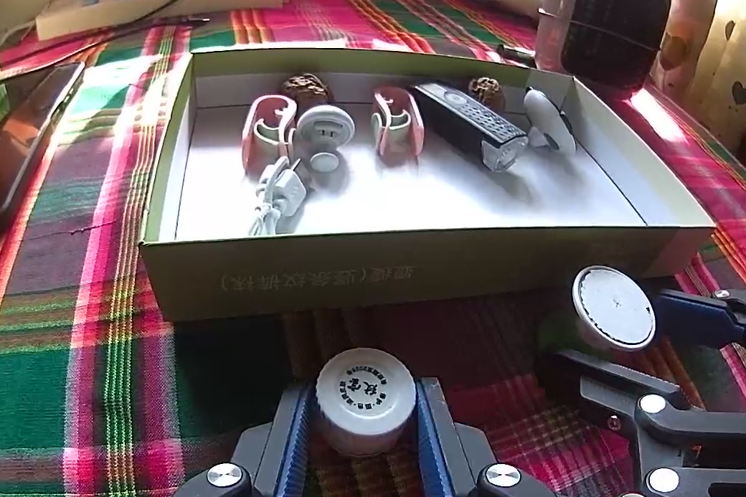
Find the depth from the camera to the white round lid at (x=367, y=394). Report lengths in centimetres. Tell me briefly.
Approximately 11.3 cm.
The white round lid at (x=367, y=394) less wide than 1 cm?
no
